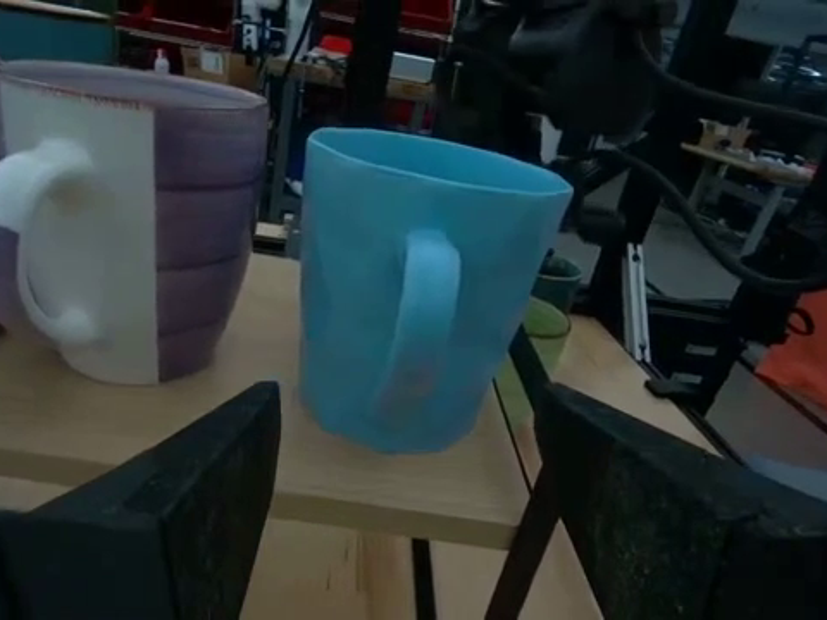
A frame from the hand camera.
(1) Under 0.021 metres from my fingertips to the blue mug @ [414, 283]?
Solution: No.
